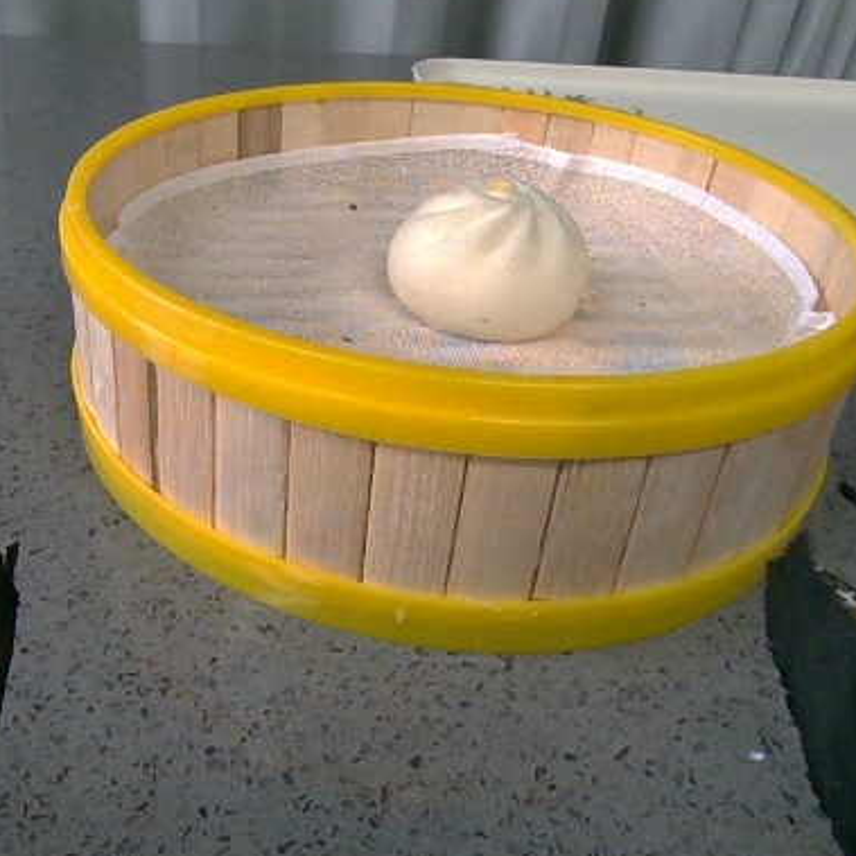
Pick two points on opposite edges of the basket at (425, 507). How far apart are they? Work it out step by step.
Actual size ≈ 17.3 cm
Edges: (76, 318), (835, 417)
Size in pixels = √((835 − 76)² + (417 − 318)²) = 765 px
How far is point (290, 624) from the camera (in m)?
0.20
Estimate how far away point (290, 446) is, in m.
0.18
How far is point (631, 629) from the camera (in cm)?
19.6
